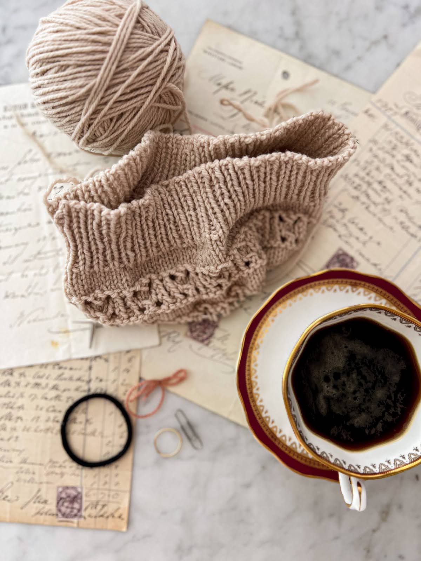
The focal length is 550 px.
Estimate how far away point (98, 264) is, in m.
0.353
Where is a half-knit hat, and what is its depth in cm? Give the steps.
Location: (195, 220)
Edge pixels: (65, 280), (355, 146)
Apparent size = √((355 - 65)² + (280 - 146)²) = 319 px
Physical size ≈ 20.6 cm
Depth = focal length × physical size / apparent size = 550 × 20.6 / 319 = 35.5 cm
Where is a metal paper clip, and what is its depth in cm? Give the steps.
Location: (188, 430)
Edge pixels: (176, 409), (200, 448)
Apparent size = √((200 - 176)² + (448 - 409)²) = 46 px
Physical size ≈ 3.3 cm
Depth = focal length × physical size / apparent size = 550 × 3.3 / 46 = 39.5 cm
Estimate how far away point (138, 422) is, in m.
0.396
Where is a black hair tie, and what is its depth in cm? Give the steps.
Location: (102, 461)
Edge pixels: (81, 465), (111, 395)
Apparent size = √((111 - 81)² + (465 - 395)²) = 76 px
Physical size ≈ 5.3 cm
Depth = focal length × physical size / apparent size = 550 × 5.3 / 76 = 38.4 cm
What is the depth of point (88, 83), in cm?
32.8
